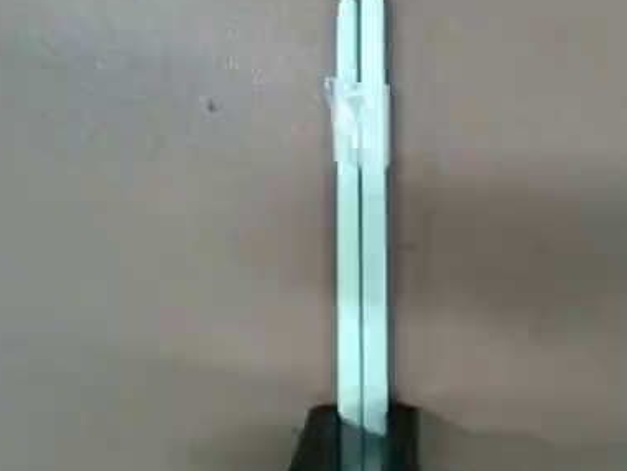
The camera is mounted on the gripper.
Give the depth of the pale straight wooden chopsticks @ (362, 209) relative to the camera.
1) 0.241 meters
2) 0.147 meters
2
Give the depth of point (191, 269) relative to the camera.
1) 0.097 meters
2) 0.159 meters
3) 0.059 meters
4) 0.261 meters
2
Give the depth of point (496, 368) relative to the camera.
1) 0.086 meters
2) 0.256 meters
3) 0.149 meters
3
Give the depth of point (227, 181) relative to the camera.
1) 0.314 meters
2) 0.640 meters
3) 1.302 meters
4) 0.154 meters
4
Give the depth of point (535, 318) relative to the camera.
1) 0.087 meters
2) 0.146 meters
2
Give the depth of point (33, 346) relative to the camera.
1) 0.115 meters
2) 0.169 meters
2
What's the distance from my viewpoint to point (13, 214)?
1) 0.165 meters
2) 0.060 meters
3) 0.099 meters
4) 0.274 meters
1
Checking: how far is point (116, 267) from my camera right now?
1) 1.235 meters
2) 0.162 meters
3) 0.319 meters
4) 0.627 meters
2
